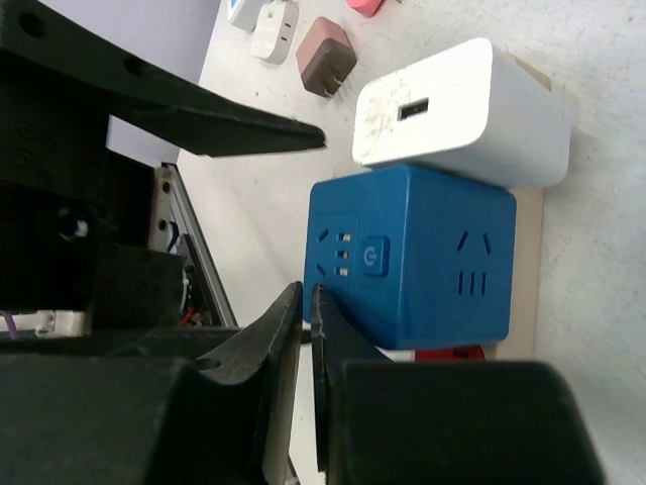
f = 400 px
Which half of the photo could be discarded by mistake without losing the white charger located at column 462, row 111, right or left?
left
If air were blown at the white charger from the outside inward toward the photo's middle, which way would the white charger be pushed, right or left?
left
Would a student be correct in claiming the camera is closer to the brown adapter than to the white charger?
no
